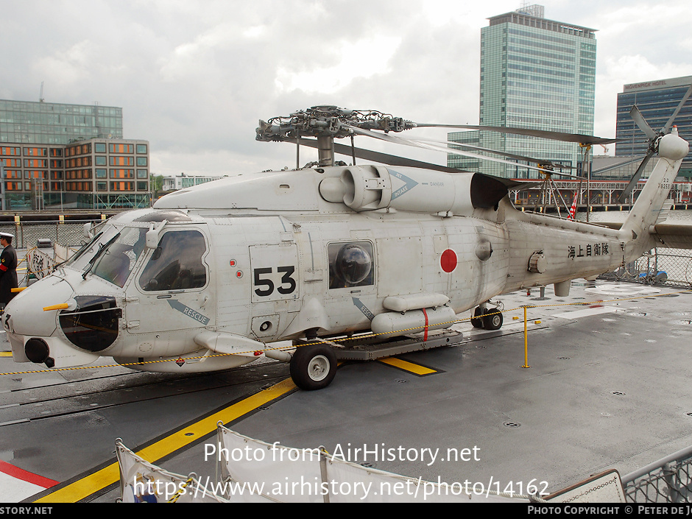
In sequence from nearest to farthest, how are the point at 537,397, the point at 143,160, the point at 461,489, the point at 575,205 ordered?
the point at 461,489, the point at 537,397, the point at 575,205, the point at 143,160

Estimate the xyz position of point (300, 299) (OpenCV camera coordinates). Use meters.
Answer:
(-0.79, 0.71, 9.06)

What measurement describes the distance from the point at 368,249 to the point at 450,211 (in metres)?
2.47

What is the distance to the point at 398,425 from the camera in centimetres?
760

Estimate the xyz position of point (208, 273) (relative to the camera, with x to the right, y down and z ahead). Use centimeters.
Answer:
(-217, 22, 819)

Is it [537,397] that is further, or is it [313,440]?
[537,397]

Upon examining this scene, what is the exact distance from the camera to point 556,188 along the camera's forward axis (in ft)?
44.1

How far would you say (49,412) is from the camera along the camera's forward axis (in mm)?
8062

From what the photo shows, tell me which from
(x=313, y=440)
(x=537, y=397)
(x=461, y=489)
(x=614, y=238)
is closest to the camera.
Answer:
(x=461, y=489)

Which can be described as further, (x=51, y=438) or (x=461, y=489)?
(x=51, y=438)

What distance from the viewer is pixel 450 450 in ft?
22.3

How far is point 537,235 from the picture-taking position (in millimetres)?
12932

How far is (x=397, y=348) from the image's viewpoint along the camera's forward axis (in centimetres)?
1060

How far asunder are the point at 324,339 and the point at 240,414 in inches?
113

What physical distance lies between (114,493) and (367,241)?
5.81 m

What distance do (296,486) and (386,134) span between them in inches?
295

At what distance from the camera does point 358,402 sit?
8.55 m

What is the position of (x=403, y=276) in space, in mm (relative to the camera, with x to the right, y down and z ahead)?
(1136, 333, 10229)

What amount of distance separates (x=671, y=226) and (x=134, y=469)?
52.3ft

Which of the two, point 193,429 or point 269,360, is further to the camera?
point 269,360

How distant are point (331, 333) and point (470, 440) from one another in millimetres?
3412

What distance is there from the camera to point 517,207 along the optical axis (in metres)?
13.6

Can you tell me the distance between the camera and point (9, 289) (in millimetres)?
13061
